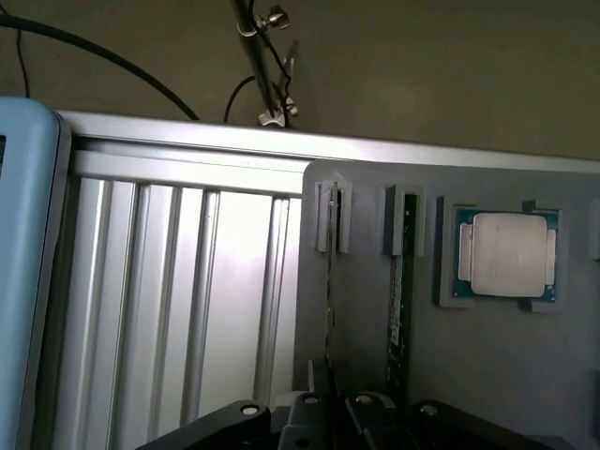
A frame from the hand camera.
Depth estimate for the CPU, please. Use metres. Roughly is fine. ~0.19 metres
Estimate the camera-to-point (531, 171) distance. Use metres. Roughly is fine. ~0.20 metres
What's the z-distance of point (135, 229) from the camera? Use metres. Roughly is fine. ~0.21 metres
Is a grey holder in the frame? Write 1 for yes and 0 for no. 1
